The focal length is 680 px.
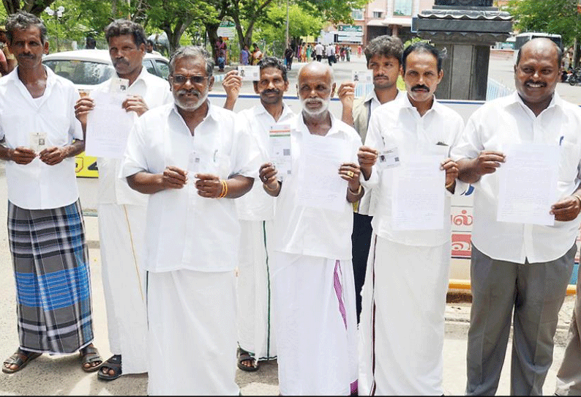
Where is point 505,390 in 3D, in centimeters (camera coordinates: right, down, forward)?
(136, 121, 426)

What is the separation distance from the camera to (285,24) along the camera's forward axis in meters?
44.7

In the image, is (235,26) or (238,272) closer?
(238,272)

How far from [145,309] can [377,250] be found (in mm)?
1592

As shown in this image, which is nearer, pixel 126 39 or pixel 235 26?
pixel 126 39

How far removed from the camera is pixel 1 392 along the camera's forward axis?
4211 millimetres

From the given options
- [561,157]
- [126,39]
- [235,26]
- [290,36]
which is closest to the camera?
[561,157]

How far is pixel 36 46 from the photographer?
418cm

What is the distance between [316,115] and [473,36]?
292 cm

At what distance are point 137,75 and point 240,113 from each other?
71cm

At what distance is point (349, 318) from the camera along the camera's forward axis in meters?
3.85

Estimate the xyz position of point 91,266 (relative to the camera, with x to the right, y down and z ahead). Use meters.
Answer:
(-1.99, 0.68, 6.76)

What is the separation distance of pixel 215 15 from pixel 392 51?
23525 mm

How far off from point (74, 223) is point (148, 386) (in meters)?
1.20

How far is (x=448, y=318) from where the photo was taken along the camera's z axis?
542 centimetres

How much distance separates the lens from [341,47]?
6444cm

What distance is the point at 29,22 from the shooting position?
13.6 feet

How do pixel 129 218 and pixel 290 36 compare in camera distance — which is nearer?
pixel 129 218

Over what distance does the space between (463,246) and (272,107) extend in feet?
7.55

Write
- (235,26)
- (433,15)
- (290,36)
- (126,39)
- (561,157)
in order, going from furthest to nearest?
(290,36) > (235,26) > (433,15) > (126,39) > (561,157)

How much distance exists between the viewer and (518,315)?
12.3 ft

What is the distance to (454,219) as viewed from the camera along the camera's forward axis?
5.71 meters

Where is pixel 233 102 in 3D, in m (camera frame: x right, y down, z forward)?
(-0.41, -0.69, 4.86)
